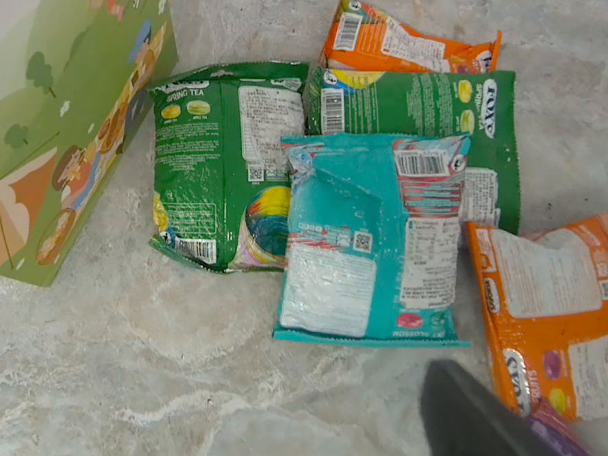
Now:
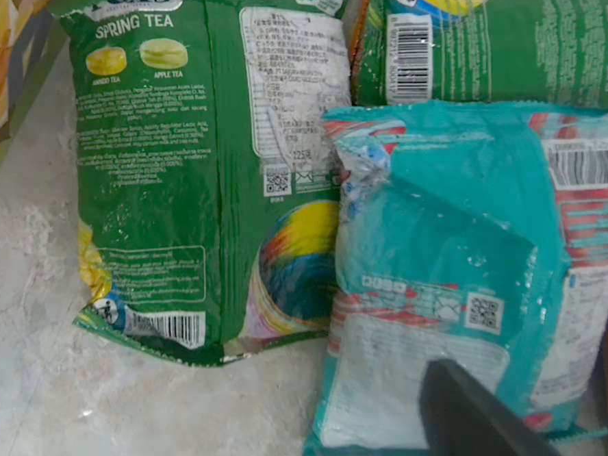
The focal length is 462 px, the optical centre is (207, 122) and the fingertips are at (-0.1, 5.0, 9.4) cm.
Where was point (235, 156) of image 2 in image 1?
[232, 158]
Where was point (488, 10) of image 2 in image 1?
[377, 86]
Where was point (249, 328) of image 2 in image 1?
[240, 255]
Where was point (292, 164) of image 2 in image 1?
[264, 165]
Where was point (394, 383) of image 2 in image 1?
[316, 283]
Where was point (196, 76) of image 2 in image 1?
[213, 118]
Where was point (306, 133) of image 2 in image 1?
[272, 150]
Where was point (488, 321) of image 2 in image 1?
[365, 246]
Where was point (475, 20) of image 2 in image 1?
[369, 91]
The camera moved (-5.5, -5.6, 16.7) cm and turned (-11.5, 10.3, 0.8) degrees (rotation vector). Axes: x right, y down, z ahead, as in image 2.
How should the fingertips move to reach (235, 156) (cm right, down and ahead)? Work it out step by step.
In image 1: (232, 158)
Lens distortion: small
Without the rotation = (232, 158) rotated by (11.5, -10.3, -0.8) degrees = (148, 65)
Shift in y = 65 - 156 = -91 px
Pixels from centre = 65 - 122 = -57 px
Depth = (focal length * move down - pixels from centre * move ahead) / shift = (462 * (-5.6) - (-57) * 16.7) / (-91) = (-2587.2 - (-951.9)) / (-91) = -1635.3 / (-91) = 18.0 cm
Right of the camera = (x - centre x) * depth / focal length = (235 - 207) * 18.0 / 462 = 1.1 cm
Down from the camera = (y - centre y) * depth / focal length = (156 - 122) * 18.0 / 462 = 1.3 cm
From the fingertips = (right, down, depth) - fingertips = (1.1, 1.3, 18.0) - (-0.1, 5.0, 9.4) = (1.2, -3.7, 8.6) cm
Between the fingers? no
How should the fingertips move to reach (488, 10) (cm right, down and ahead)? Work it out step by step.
In image 1: (377, 86)
Lens distortion: small
Without the rotation = (377, 86) rotated by (11.5, -10.3, -0.8) degrees = (291, -8)
Shift in x = 291 - 488 = -197 px
Pixels from centre = 291 - 207 = 84 px
Depth = (focal length * move right - pixels from centre * move ahead) / shift = (462 * (-5.5) - 84 * 16.7) / (-197) = (-2541 - 1402.8) / (-197) = -3943.8 / (-197) = 20.0 cm
Right of the camera ~ 12.3 cm
Down from the camera ~ -4.6 cm
From the fingertips = (right, down, depth) - fingertips = (12.3, -4.6, 20.0) - (-0.1, 5.0, 9.4) = (12.4, -9.6, 10.6) cm
Between the fingers? no
